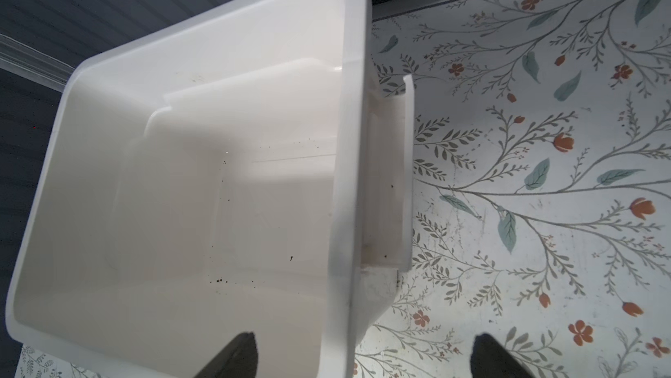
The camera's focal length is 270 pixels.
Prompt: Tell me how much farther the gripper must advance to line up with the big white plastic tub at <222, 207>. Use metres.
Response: 0.284 metres

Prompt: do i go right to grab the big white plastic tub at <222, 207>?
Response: no

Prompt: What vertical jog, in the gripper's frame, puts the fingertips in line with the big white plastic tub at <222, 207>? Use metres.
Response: 0.109 metres down

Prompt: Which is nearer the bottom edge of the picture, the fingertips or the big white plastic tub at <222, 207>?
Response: the fingertips

